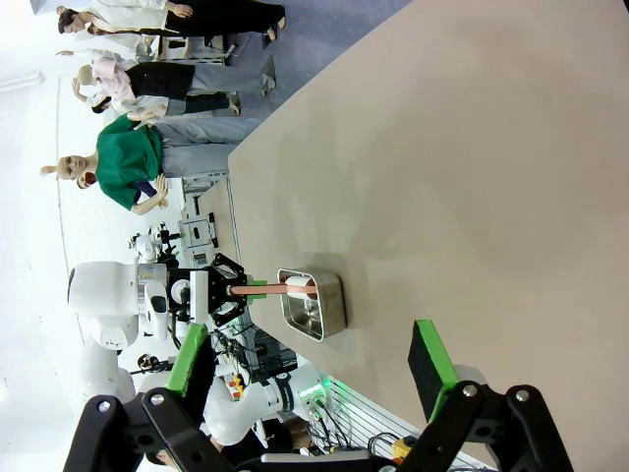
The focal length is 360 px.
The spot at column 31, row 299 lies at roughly 11.0 feet from the camera.
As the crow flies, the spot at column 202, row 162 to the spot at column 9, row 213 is 11.2 feet.
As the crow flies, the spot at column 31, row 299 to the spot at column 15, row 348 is 2.3 feet.
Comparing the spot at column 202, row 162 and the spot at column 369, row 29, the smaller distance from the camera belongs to the spot at column 369, row 29.
